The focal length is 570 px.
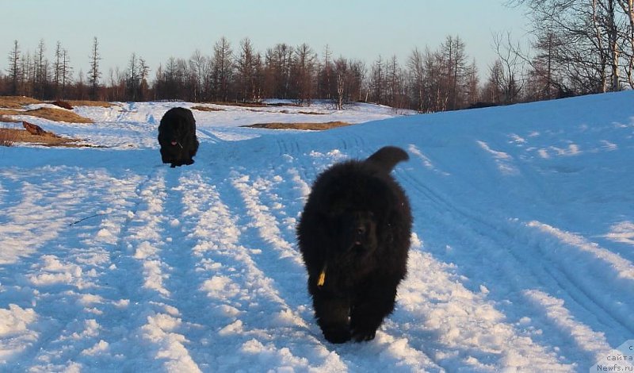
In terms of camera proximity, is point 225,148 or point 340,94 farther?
point 340,94

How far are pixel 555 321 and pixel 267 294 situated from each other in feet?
8.07

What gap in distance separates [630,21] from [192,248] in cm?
2493

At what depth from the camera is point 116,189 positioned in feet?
36.2

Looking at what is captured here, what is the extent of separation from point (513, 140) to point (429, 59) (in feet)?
197

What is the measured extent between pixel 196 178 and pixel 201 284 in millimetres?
7056

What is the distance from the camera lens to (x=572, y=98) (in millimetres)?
15766

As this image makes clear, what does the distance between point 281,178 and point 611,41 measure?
2090cm

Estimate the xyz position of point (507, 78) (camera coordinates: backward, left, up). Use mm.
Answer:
(-39625, -13356, 7525)

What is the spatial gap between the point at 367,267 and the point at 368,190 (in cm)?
55

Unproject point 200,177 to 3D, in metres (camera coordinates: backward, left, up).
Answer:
(-12.42, 2.55, 0.20)

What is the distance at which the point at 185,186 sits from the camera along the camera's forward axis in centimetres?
1134

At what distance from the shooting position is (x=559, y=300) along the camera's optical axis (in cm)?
494

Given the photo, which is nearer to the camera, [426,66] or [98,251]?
[98,251]

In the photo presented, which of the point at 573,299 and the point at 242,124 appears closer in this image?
the point at 573,299

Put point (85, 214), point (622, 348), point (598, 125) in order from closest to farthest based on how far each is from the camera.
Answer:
point (622, 348) < point (85, 214) < point (598, 125)

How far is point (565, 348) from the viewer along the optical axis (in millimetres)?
4016

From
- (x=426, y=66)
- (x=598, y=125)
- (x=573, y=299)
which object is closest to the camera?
(x=573, y=299)

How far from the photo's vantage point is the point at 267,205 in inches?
370

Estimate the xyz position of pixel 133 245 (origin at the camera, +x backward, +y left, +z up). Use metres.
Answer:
(-6.82, 2.21, -0.71)

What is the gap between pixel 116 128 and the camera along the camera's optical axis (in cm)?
3281

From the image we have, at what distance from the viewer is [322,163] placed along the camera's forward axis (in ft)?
42.6

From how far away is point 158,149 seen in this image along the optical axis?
56.3ft
